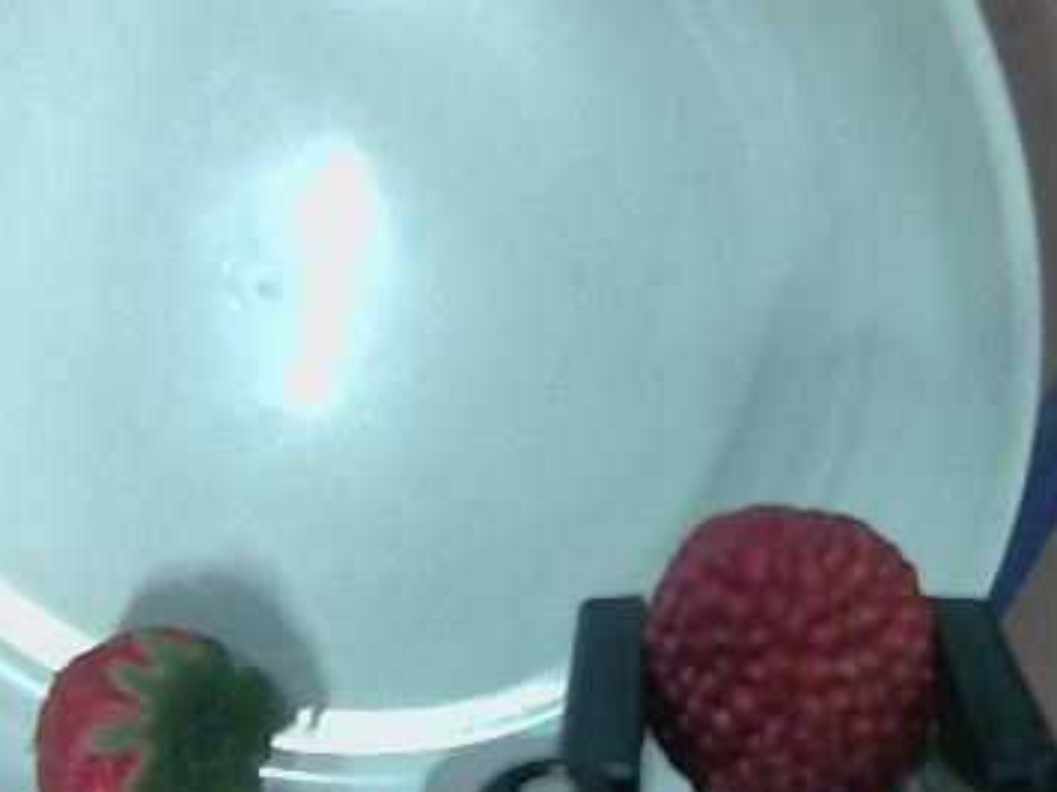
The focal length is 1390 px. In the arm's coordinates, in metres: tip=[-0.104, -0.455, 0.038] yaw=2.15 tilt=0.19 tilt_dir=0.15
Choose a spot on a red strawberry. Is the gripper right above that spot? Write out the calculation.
Red strawberry: at (793, 656)
Spot straight below the gripper: (797, 535)
Offset right in the picture ≈ 0.001 m
Offset up in the picture ≈ 0.022 m (as if seen from straight overhead; perspective puts the point's pixel below the landing spot)
Picture right, in the arm's axes = (cos(yaw), sin(yaw)) = (cos(2.15), sin(2.15)) = (-0.547, 0.837)
Picture up, in the arm's axes = (-sin(yaw), cos(yaw)) = (-0.837, -0.547)
Move = offset right × picture right + offset up × picture up = 0.001 × (-0.547, 0.837) + 0.022 × (-0.837, -0.547) = (-0.019, -0.011) m
Target = tip + move = (-0.104, -0.455) + (-0.019, -0.011) = (-0.123, -0.466) m
Length of the move = √((-0.019)² + (-0.011)²) = 0.022 m
Lined up (within 0.02 m)? 0.022 ≥ 0.02, so no
